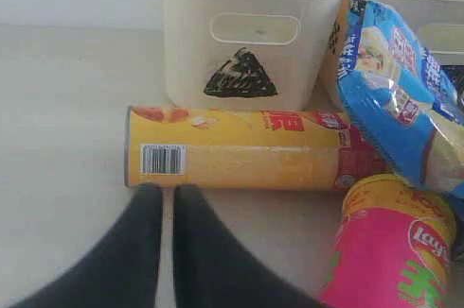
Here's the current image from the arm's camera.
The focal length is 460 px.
If this photo were turned upside down, which would then appear lower in it: the yellow can near [242, 149] or the pink can near [394, 263]? Answer: The yellow can.
If you numbered the pink can near [394, 263] and the yellow can near [242, 149] from left to right, which would get number 1: the yellow can near [242, 149] or the pink can near [394, 263]? Answer: The yellow can.
Panning which way, left or right, would bring the pink can near [394, 263] through the centre of the view before it exits? Answer: Right.
